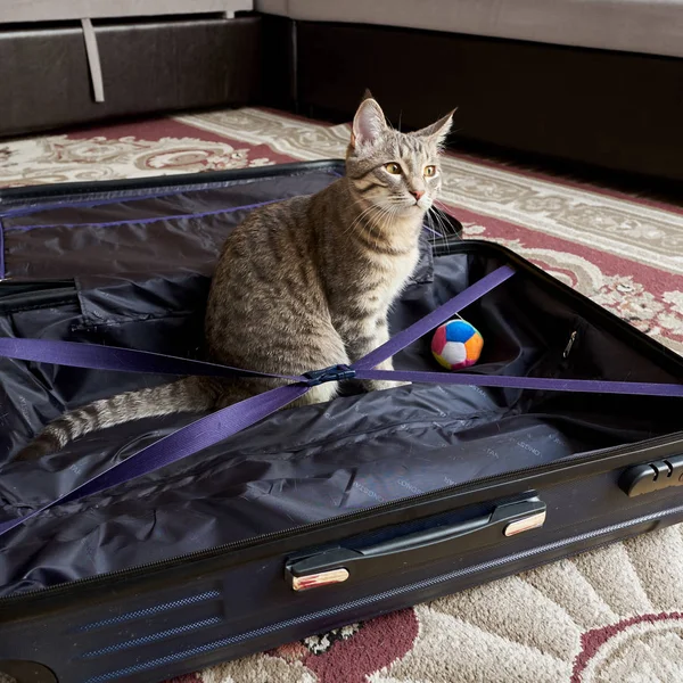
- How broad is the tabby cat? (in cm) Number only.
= 24
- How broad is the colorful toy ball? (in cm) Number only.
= 6
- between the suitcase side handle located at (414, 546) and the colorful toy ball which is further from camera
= colorful toy ball
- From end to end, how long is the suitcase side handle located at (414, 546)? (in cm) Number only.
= 22
